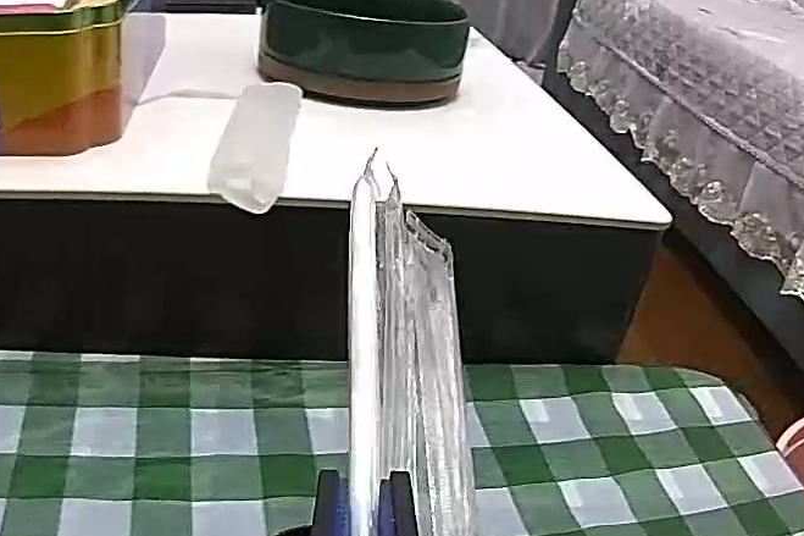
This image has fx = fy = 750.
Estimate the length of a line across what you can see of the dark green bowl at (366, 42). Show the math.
Physical size ≈ 13.5 cm
Edge pixels: (259, 31), (464, 56)
Size in pixels = √((464 - 259)² + (56 - 31)²) = 207 px
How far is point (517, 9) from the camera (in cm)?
214.9
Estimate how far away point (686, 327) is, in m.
1.074
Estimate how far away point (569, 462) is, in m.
0.365
